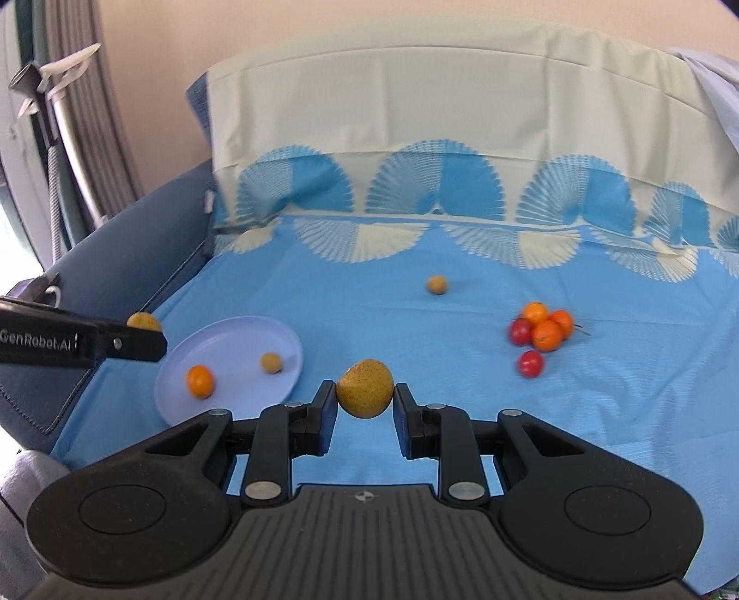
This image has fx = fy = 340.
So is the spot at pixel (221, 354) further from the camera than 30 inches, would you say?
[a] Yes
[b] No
b
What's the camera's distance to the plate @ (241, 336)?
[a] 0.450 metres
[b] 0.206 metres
a
